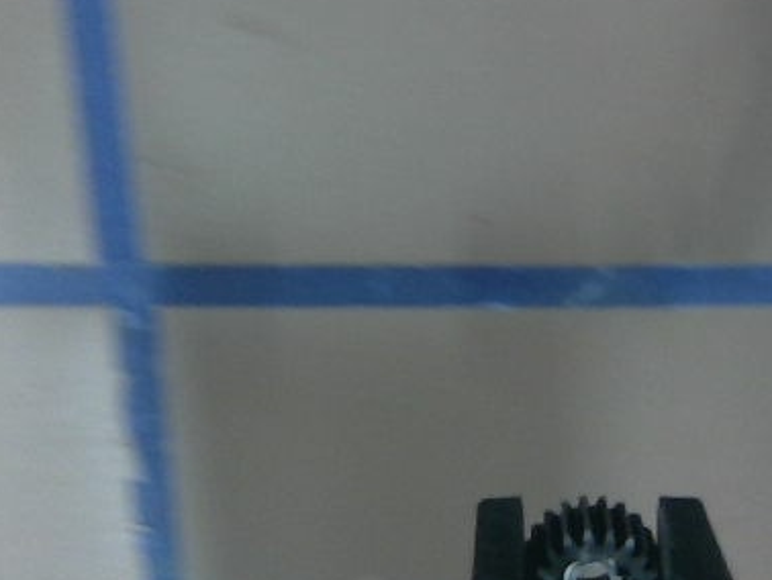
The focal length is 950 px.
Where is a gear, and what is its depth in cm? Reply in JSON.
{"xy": [595, 566], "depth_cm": 13.6}
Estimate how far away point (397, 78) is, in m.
0.224
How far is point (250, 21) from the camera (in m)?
0.219
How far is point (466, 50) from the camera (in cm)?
22.3
